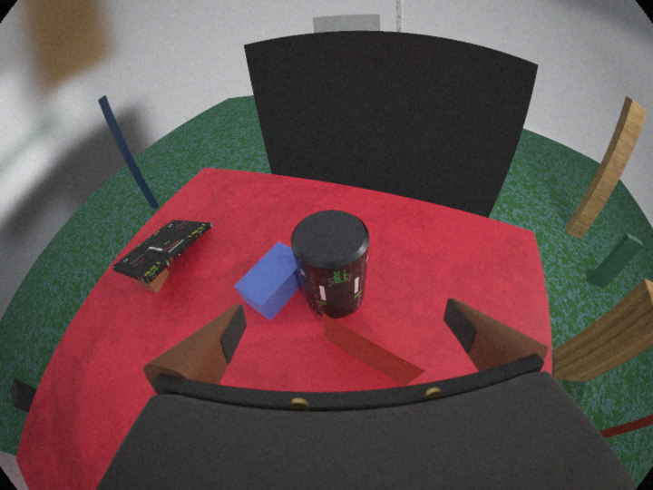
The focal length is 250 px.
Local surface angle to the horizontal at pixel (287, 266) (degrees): 0°
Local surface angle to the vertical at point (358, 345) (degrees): 0°
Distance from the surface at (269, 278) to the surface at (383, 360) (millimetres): 158 mm
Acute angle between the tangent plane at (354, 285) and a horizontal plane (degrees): 90°
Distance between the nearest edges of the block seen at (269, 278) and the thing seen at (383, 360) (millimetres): 73 mm
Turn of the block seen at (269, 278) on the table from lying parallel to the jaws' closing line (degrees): 54°
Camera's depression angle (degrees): 49°
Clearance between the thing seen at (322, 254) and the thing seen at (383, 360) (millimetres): 15 mm
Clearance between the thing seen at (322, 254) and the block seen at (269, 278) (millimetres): 7 mm
